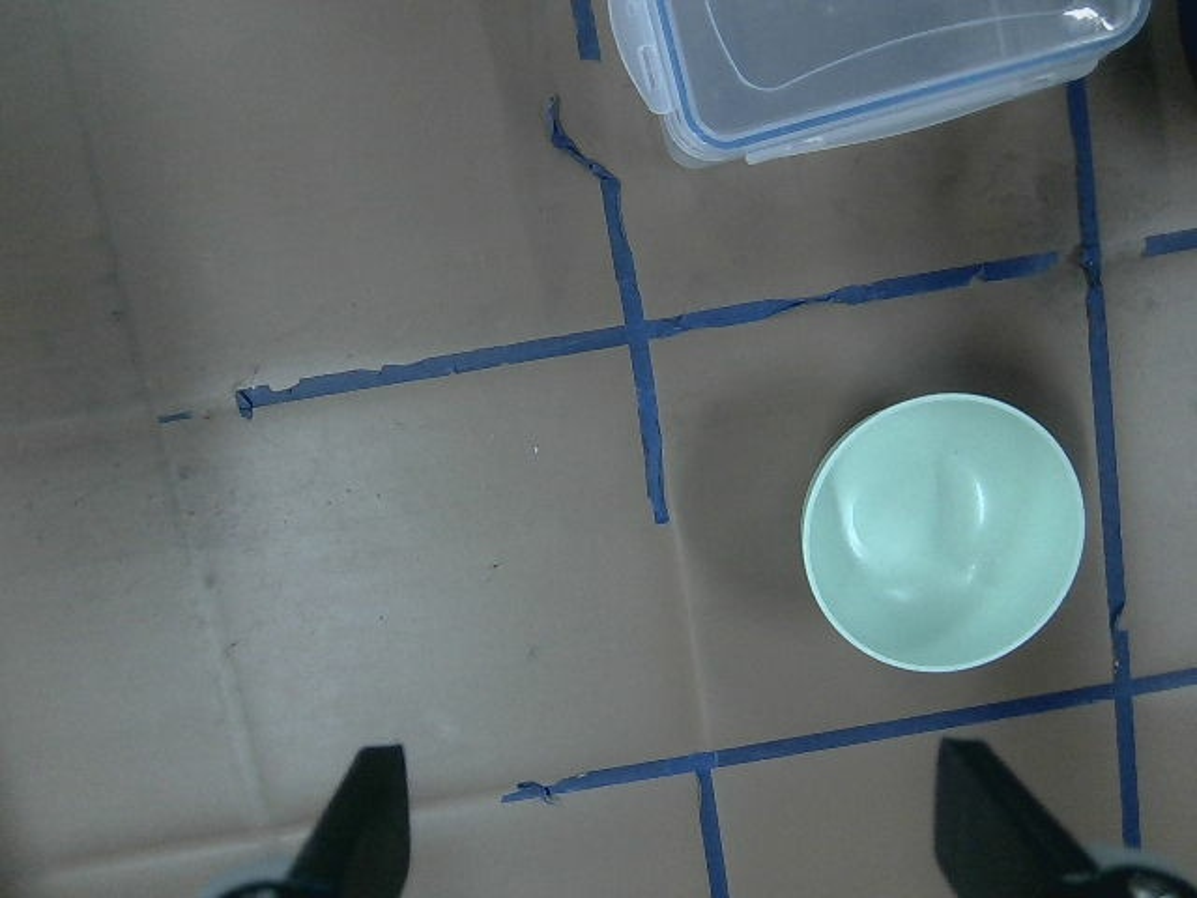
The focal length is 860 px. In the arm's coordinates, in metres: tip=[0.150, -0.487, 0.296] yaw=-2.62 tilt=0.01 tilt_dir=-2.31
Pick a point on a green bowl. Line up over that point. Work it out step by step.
Green bowl: at (945, 506)
Where the gripper would land: (619, 509)
Gap right in the image: about 0.172 m
Gap up in the image: about -0.001 m
Image right, in the arm's axes = (cos(yaw), sin(yaw)) = (cos(-2.62), sin(-2.62)) = (-0.867, -0.498)
Image up, in the arm's axes = (-sin(yaw), cos(yaw)) = (0.498, -0.867)
Move = gap right * image right + gap up * image up = 0.172 * (-0.867, -0.498) + (-0.001) * (0.498, -0.867) = (-0.150, -0.085) m
New position = tip + move = (0.150, -0.487) + (-0.150, -0.085) = (0.000, -0.572) m
Distance to move = sqrt((-0.150)^2 + (-0.085)^2) = 0.172 m
Lined up before moving (within 0.02 m)? 0.172 >= 0.02, so no
